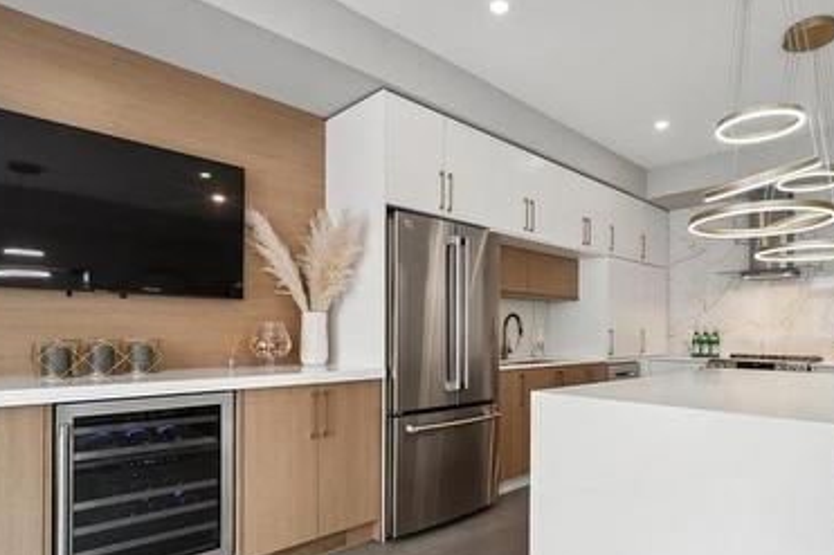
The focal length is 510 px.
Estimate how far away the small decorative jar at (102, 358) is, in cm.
215.4
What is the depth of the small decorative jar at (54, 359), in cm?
204.1
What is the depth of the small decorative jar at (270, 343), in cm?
277.8
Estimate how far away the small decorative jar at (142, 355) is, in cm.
228.7
